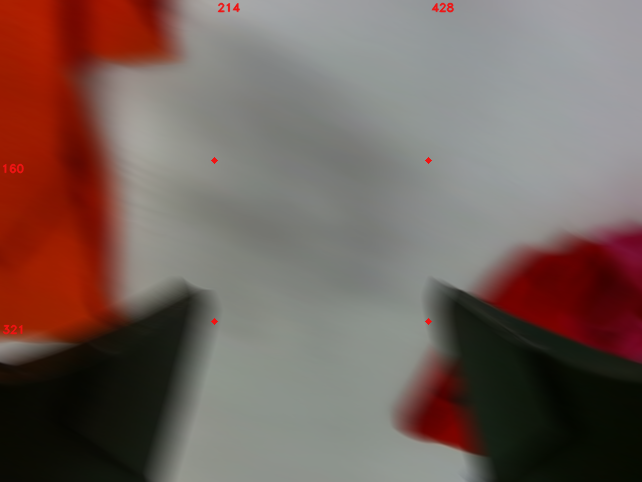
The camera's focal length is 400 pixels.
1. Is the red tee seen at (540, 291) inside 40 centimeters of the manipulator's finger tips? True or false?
True
